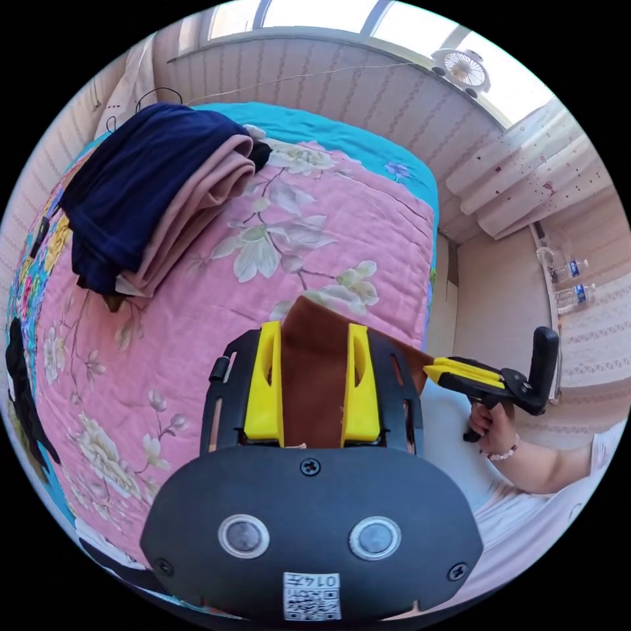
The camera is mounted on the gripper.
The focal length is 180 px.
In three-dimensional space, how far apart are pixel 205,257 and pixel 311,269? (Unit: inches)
6

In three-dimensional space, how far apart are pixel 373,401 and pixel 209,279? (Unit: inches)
10

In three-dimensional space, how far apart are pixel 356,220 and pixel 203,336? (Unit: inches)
12

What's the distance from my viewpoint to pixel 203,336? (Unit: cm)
21

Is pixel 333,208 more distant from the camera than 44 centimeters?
No.

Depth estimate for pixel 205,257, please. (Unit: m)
0.23

